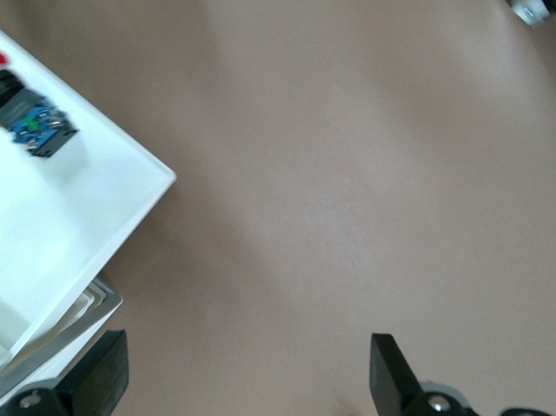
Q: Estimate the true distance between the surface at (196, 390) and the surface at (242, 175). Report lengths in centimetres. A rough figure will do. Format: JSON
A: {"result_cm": 25}
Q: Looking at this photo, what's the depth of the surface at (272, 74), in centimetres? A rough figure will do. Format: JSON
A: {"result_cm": 46}
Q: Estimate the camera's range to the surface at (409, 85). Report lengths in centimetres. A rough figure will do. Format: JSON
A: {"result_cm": 47}
